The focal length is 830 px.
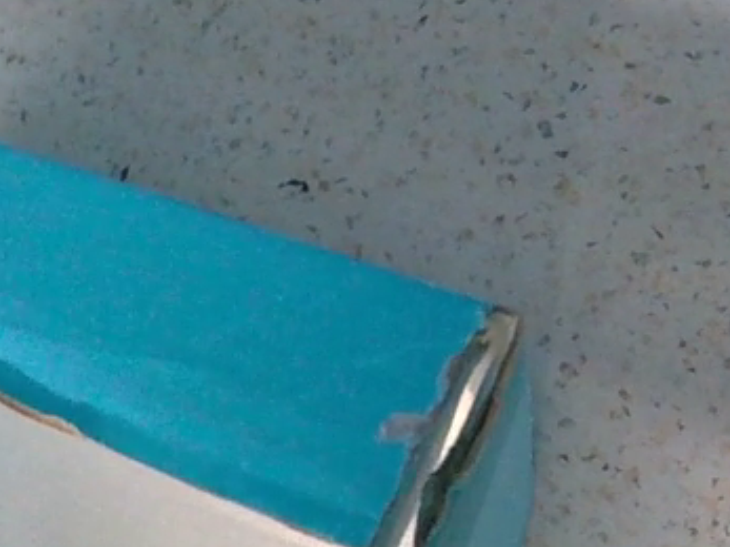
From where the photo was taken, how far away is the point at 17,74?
0.257m

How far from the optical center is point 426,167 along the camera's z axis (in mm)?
216

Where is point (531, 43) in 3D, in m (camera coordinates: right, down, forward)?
(0.042, -0.058, 0.214)

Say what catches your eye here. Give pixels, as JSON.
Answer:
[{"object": "blue back wall", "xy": [108, 352]}]

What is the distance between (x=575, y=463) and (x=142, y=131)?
0.150 metres

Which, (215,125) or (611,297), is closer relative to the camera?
(611,297)

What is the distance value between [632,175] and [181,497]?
0.142 meters

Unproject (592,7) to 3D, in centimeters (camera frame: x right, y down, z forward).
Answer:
(5.7, -6.6, 21.2)

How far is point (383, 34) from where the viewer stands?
22.6 cm

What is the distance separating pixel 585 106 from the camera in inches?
8.16

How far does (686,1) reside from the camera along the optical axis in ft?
0.673

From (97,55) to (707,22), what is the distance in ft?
0.547

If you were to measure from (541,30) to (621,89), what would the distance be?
0.026 metres

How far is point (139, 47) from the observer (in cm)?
24.6

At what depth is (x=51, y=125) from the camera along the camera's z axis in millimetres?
250

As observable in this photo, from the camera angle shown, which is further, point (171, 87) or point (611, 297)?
point (171, 87)

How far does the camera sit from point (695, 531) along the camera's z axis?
0.593 feet
